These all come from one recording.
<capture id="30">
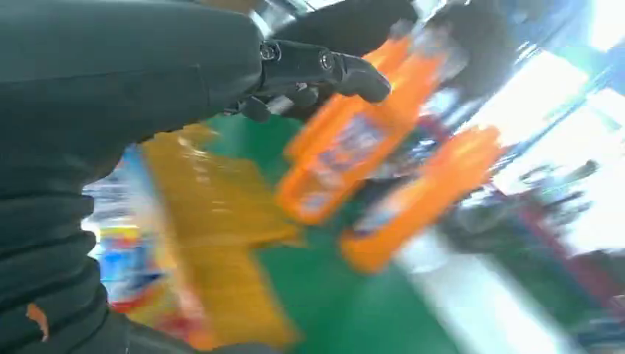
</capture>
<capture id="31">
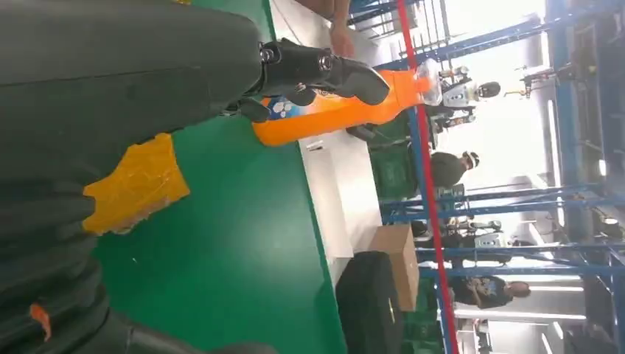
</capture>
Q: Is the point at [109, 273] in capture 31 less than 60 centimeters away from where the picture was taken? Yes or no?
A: yes
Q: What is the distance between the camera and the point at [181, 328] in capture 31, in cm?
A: Looks like 35.8 centimeters.
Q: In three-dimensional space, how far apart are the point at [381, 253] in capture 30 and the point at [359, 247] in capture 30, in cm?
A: That's roughly 3.6 centimeters.
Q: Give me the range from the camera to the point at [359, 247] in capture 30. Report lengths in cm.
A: It's roughly 53.3 centimeters from the lens.
